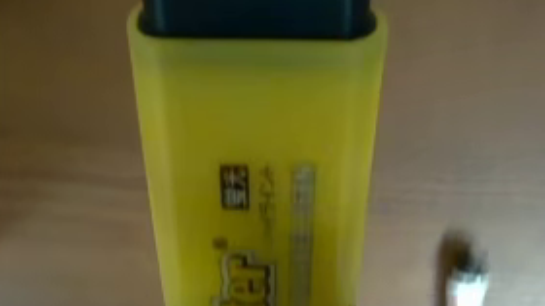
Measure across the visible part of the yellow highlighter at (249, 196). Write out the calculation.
Actual span: about 2.5 cm
Opposite edges: (150, 196), (366, 196)
Span in the image = 366 - 150 = 216 px
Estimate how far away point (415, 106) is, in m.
0.280
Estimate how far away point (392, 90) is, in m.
0.280
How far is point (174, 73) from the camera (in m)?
0.065
